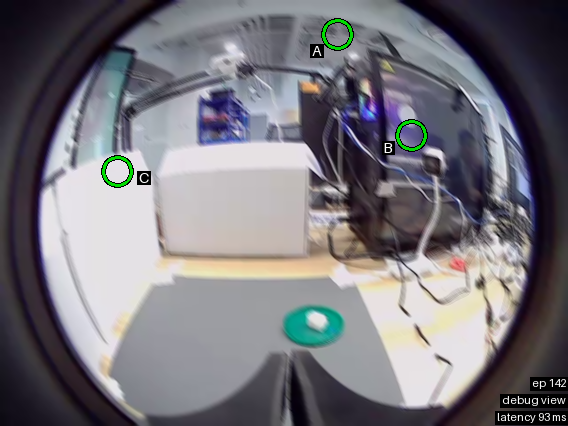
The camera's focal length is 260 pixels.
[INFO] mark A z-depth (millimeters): 2456
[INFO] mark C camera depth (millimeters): 337
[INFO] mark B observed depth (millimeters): 440
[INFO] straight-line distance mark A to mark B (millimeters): 3340
